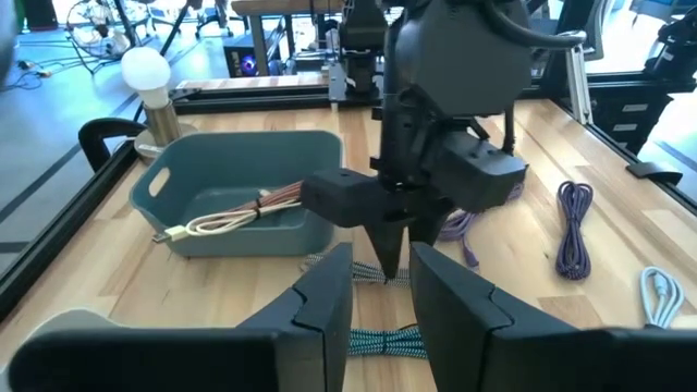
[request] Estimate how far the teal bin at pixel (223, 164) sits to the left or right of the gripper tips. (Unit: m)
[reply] 0.173 meters to the left
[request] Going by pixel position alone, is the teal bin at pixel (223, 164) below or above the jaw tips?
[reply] above
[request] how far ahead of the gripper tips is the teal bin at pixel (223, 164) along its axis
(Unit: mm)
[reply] 339 millimeters
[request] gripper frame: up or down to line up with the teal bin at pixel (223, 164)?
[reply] down
